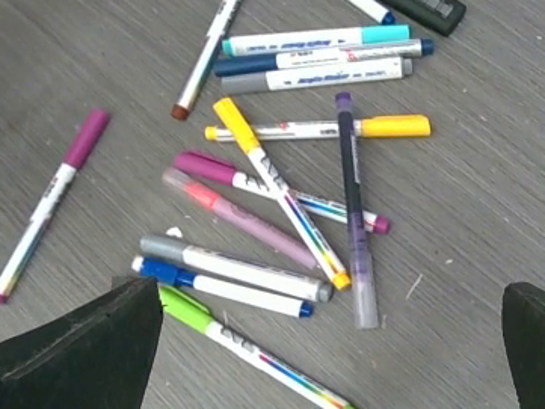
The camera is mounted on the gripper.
(1) Please determine whether the spot at (251,290) is closer to the camera than the spot at (85,402).
Solution: No
(2) From where this photo was taken, how far away is the spot at (168,207) (millimeters)? Just the number.
Solution: 389
(3) distance from camera to the spot at (97,332) (millimeters)? Just the number.
Solution: 115
(4) how far apart the spot at (160,80) and the spot at (535,62)
(in millimeters) Just the number.
Solution: 245
(5) What's the depth to the spot at (160,80) (millimeters)? Just the number.
Solution: 416
(6) What depth does the camera see the spot at (313,79) at (millimeters)? Just the number.
Solution: 379
